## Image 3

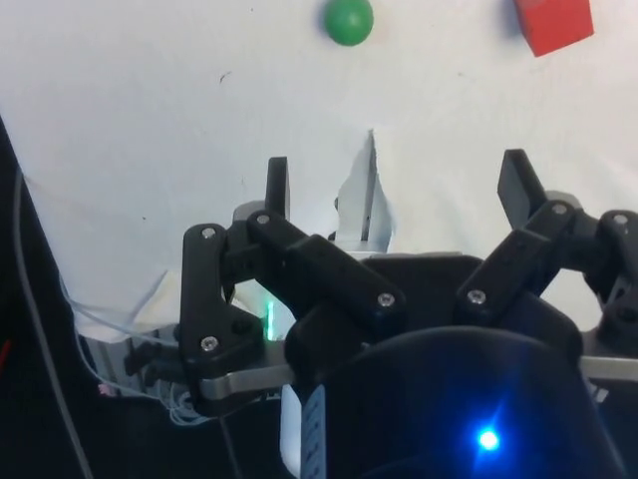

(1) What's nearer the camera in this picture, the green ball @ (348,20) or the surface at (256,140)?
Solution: the green ball @ (348,20)
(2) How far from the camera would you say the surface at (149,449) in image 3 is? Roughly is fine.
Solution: roughly 1.01 metres
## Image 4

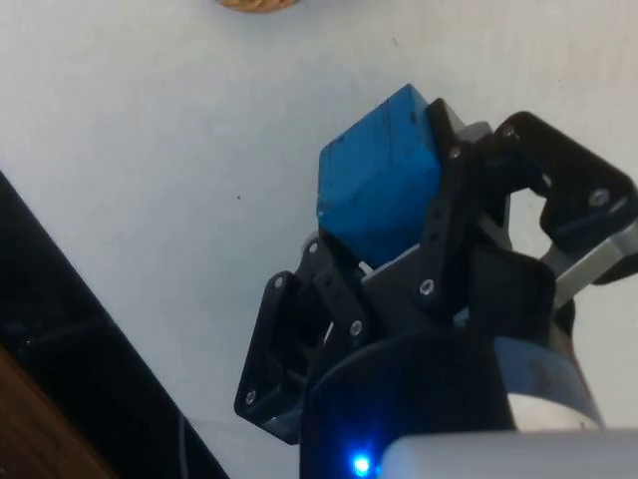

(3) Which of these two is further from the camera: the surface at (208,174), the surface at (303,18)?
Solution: the surface at (208,174)
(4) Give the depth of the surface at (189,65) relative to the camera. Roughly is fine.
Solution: roughly 0.40 metres
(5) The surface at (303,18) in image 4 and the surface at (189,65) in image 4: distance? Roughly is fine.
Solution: roughly 0.08 metres
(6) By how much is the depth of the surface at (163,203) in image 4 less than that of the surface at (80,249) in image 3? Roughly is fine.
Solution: 0.27 metres
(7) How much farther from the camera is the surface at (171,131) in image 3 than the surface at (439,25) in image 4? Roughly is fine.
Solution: 0.27 metres
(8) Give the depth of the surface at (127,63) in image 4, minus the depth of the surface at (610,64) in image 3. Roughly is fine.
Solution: -0.17 metres
